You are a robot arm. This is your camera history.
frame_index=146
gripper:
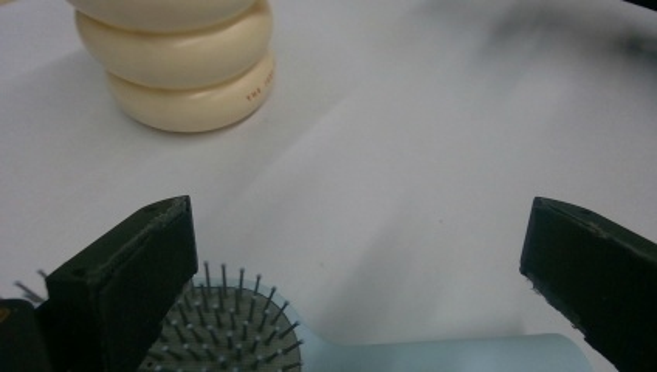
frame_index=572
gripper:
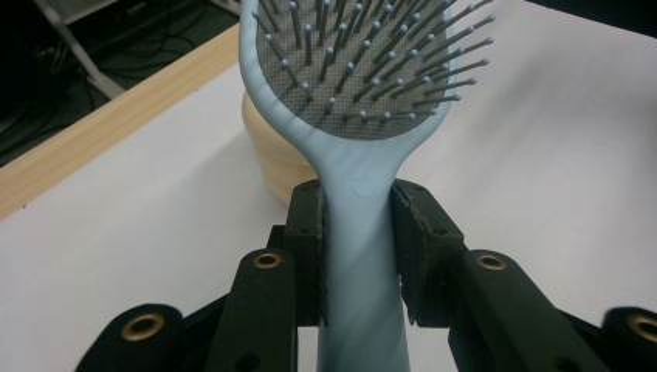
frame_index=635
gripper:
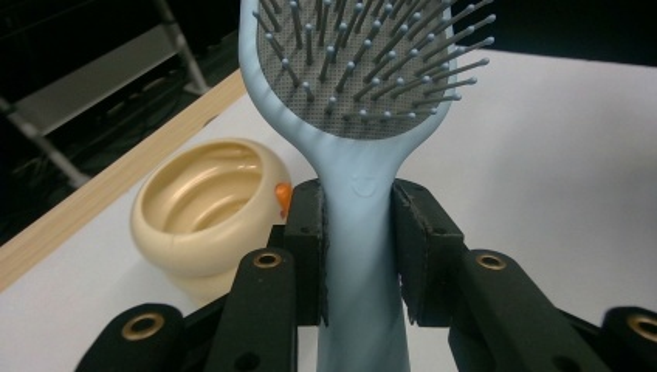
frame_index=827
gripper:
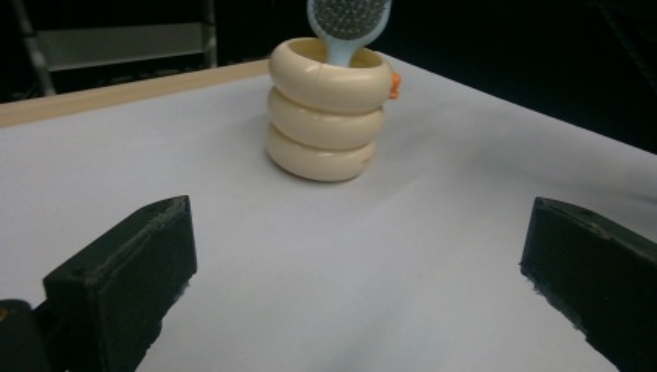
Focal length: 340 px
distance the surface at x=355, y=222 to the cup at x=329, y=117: 3.3 inches
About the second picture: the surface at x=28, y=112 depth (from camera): 54.6 inches
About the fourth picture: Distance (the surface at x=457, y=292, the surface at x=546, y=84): 22.4 inches
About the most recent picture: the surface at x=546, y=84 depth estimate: 24.5 inches
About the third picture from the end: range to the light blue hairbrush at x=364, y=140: 3.6 inches
